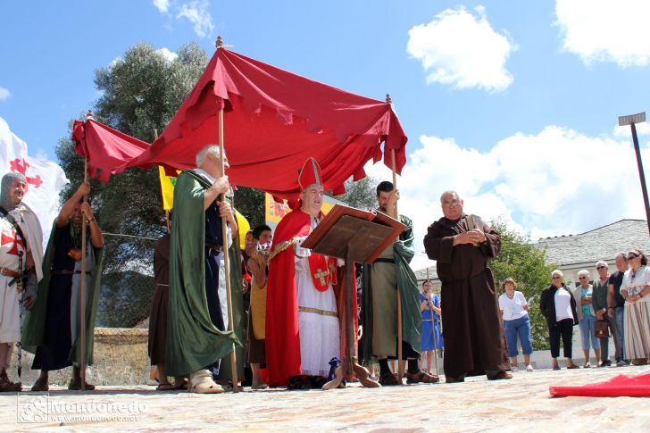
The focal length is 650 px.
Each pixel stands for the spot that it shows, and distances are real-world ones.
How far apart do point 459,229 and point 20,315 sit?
434 centimetres

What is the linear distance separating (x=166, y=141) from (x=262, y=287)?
1778mm

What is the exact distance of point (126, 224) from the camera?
17.8 metres

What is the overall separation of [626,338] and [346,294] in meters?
6.74

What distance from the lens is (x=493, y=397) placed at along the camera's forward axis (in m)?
3.38

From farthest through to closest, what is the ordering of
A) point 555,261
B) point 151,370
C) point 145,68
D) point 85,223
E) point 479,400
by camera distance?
point 555,261
point 145,68
point 151,370
point 85,223
point 479,400

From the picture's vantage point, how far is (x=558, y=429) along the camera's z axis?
2.10m

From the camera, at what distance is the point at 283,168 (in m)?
8.06

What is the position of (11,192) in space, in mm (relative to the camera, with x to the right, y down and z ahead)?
(-3021, -232, 6266)

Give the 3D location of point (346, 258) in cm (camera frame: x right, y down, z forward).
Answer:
(20, 38, 588)

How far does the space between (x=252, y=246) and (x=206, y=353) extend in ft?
8.67

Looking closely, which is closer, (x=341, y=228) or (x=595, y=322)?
(x=341, y=228)

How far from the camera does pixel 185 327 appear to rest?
529 centimetres

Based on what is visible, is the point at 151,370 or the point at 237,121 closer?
the point at 237,121

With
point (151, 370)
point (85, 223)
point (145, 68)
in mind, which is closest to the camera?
point (85, 223)

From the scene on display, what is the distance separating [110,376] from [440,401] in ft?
23.7

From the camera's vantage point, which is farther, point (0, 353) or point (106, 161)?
point (106, 161)

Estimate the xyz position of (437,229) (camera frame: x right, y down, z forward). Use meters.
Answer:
(1.17, 0.14, 6.75)

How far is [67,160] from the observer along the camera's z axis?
19.8 m

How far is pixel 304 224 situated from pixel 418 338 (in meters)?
1.66

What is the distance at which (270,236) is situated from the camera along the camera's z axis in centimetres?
770

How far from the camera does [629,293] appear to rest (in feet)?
34.4

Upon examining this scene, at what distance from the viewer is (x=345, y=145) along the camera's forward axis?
313 inches
